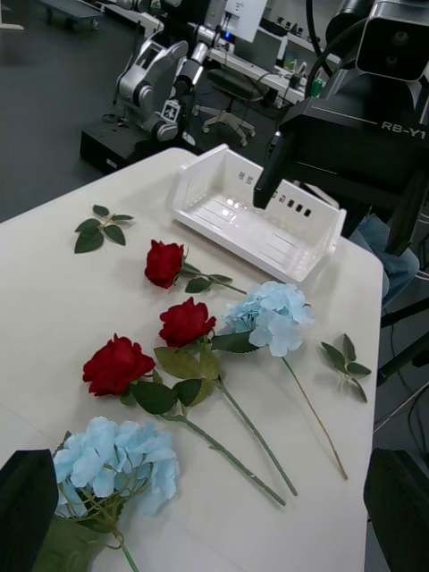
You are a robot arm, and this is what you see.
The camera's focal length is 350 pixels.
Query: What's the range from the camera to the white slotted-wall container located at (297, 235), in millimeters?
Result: 922 millimeters
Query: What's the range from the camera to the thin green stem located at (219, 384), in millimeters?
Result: 528 millimeters
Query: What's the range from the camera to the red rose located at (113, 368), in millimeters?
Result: 423 millimeters
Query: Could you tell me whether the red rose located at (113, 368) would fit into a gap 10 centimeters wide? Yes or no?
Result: yes
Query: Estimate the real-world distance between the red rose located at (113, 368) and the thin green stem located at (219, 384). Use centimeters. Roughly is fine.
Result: 17 centimeters
